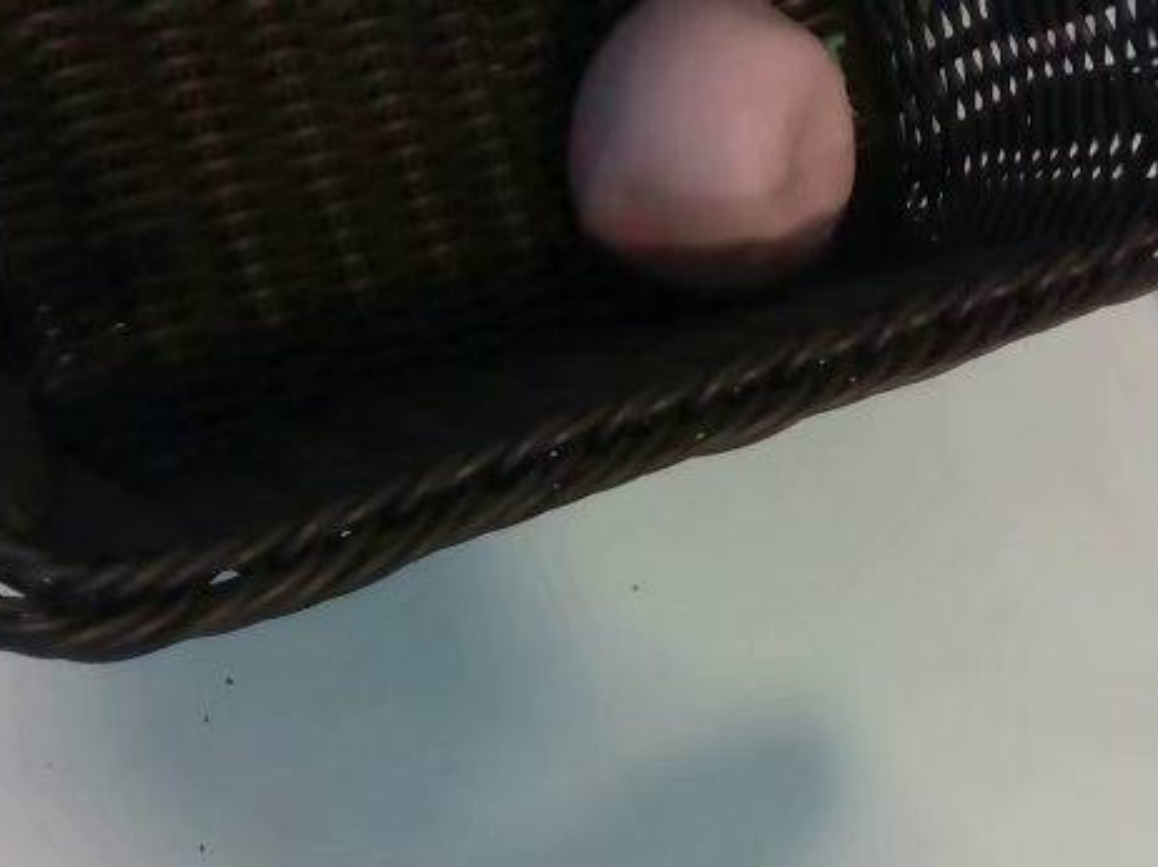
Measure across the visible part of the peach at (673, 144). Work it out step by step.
True size ≈ 7.1 cm
Endpoints: (570, 144), (855, 144)
Size in the image = 855 - 570 = 285 px
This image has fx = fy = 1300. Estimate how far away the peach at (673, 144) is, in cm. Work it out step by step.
Distance = focal length · true size / size in the image = 1300 · 7.1 / 285 = 32.4 cm
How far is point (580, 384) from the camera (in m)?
0.275
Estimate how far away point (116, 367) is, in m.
0.292
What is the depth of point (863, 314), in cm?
27.5
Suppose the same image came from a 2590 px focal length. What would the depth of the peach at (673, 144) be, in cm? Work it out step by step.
Distance = focal length · true size / size in the image = 2590 · 7.1 / 285 = 64.5 cm
